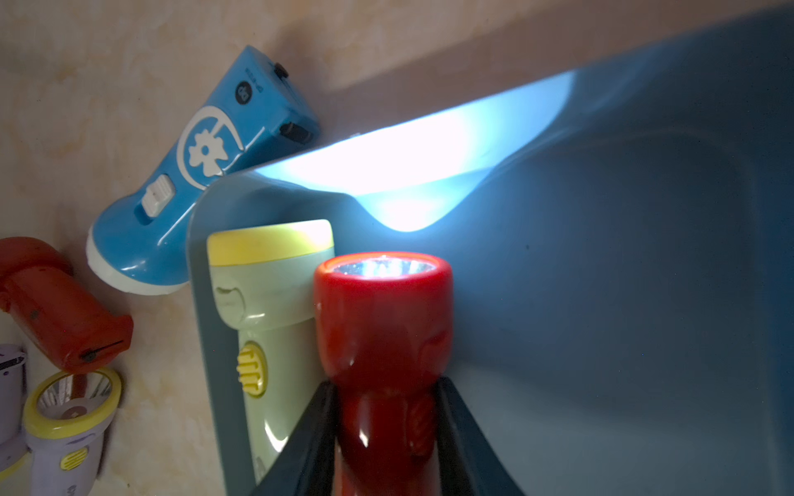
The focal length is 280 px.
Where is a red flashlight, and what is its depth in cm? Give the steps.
Position in the image: (381, 295)
Endpoints: (328, 375), (441, 372)
Apparent size = sqrt((441 - 328)^2 + (375 - 372)^2) = 113 px
Physical size: about 3.4 cm
Distance from the camera = focal length * physical size / apparent size = 280 * 3.4 / 113 = 8.4 cm
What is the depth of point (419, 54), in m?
0.11
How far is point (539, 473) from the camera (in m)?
0.10
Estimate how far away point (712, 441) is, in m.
0.09
